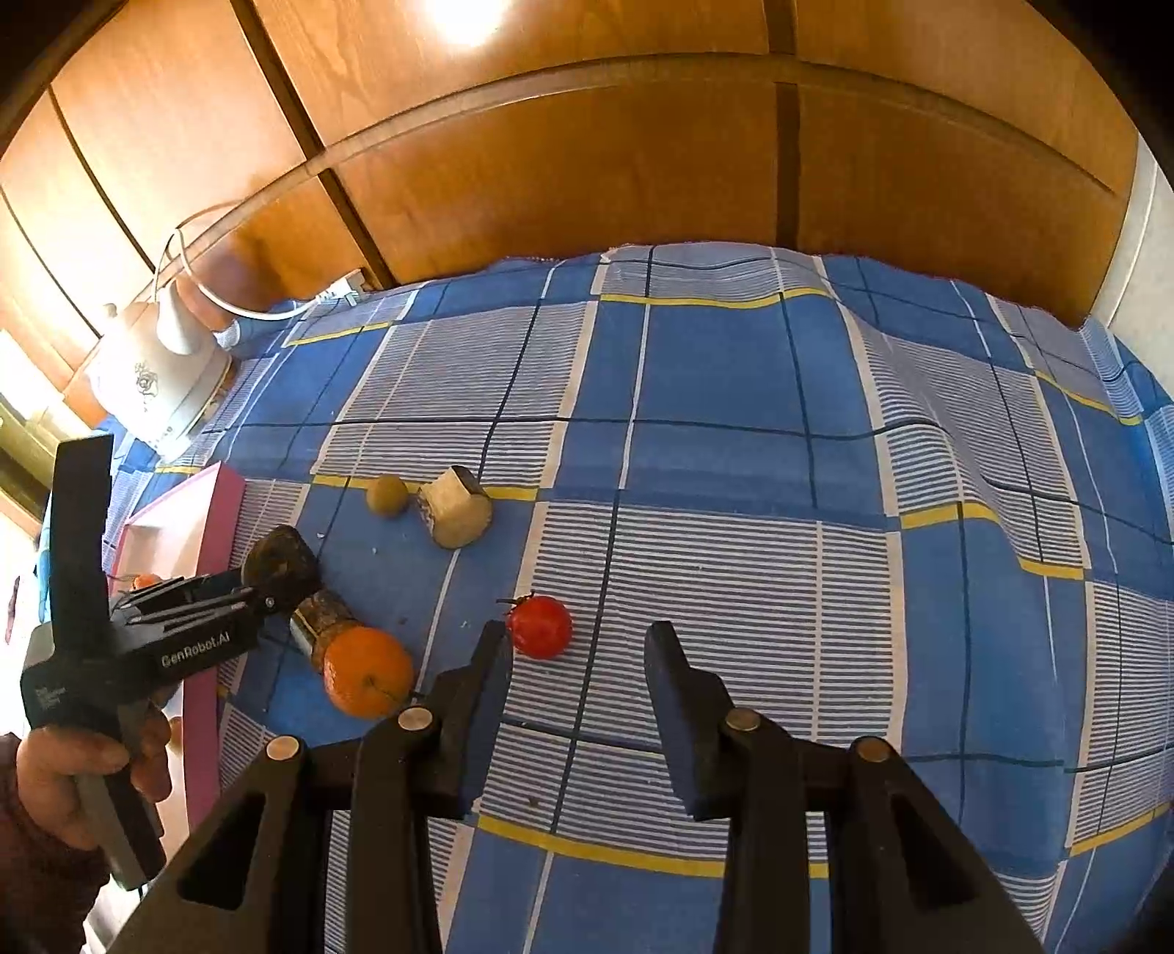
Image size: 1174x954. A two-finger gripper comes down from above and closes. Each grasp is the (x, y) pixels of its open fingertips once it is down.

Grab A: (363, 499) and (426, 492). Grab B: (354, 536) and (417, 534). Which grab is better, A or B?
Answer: A

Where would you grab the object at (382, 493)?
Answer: [[365, 528], [418, 470]]

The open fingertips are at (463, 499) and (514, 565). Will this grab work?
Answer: No

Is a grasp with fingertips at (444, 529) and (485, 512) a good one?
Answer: No

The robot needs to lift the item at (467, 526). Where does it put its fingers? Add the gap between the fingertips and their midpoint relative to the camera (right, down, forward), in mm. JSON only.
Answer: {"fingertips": [[434, 473], [492, 564]], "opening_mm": 69, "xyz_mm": [-59, 1, 222]}

